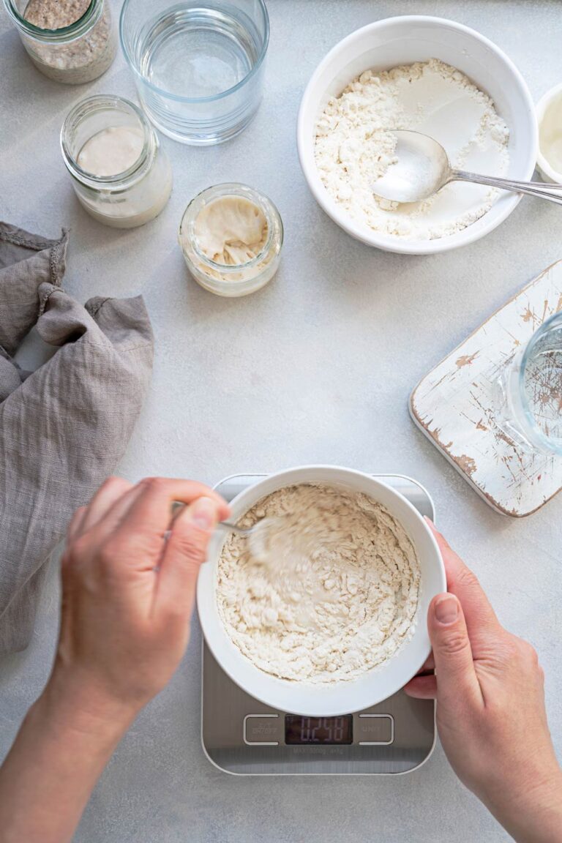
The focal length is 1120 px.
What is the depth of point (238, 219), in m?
0.84
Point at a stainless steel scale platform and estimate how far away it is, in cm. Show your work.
Position in the image: (312, 737)
Endpoints: (279, 773), (426, 492)
Size in pixels = sqrt((426 - 279)^2 + (773 - 492)^2) = 317 px
Physical size ≈ 22.7 cm
Depth = focal length * physical size / size in pixels = 1120 * 22.7 / 317 = 80.2 cm
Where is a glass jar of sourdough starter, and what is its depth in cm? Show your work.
Position in the image: (115, 162)
Endpoints: (88, 98), (143, 225)
Size in pixels = sqrt((143 - 88)^2 + (225 - 98)^2) = 138 px
Physical size ≈ 10.3 cm
Depth = focal length * physical size / size in pixels = 1120 * 10.3 / 138 = 83.6 cm
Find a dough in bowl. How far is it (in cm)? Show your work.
Position in the image: (319, 586)
Endpoints: (228, 635), (407, 537)
Size in pixels = sqrt((407 - 228)^2 + (635 - 537)^2) = 204 px
Physical size ≈ 14.0 cm
Depth = focal length * physical size / size in pixels = 1120 * 14.0 / 204 = 76.9 cm
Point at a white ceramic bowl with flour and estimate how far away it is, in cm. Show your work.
Position in the image: (339, 689)
Endpoints: (283, 710), (377, 481)
Size in pixels = sqrt((377 - 283)^2 + (710 - 481)^2) = 248 px
Physical size ≈ 16.3 cm
Depth = focal length * physical size / size in pixels = 1120 * 16.3 / 248 = 73.6 cm
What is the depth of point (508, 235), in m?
0.87
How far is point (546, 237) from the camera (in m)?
0.87
